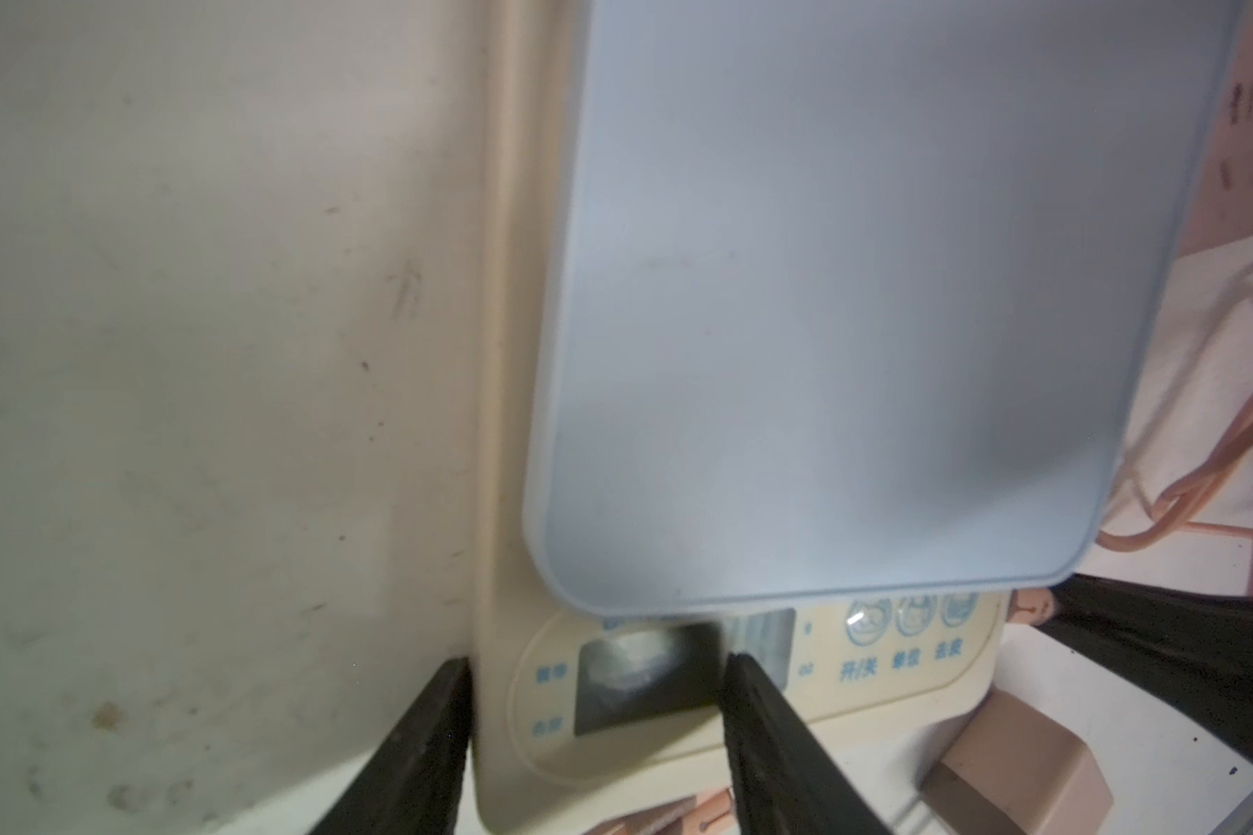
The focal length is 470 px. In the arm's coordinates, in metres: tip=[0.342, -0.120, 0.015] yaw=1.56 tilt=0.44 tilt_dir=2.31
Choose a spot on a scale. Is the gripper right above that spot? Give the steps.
Scale: at (598, 730)
Where the gripper would land: (602, 681)
Error right in the picture ≈ -0.003 m
Error up in the picture ≈ -0.004 m
Picture right, in the arm's axes = (cos(yaw), sin(yaw)) = (cos(1.56), sin(1.56)) = (0.011, 1.000)
Picture up, in the arm's axes = (-sin(yaw), cos(yaw)) = (-1.000, 0.011)
Move = error right × picture right + error up × picture up = -0.003 × (0.011, 1.000) + (-0.004) × (-1.000, 0.011) = (0.004, -0.003) m
Target = tip + move = (0.342, -0.120) + (0.004, -0.003) = (0.346, -0.123) m
Length of the move = √(0.004² + (-0.003)²) = 0.005 m
Lined up (within 0.02 m)? 0.005 < 0.02, so yes
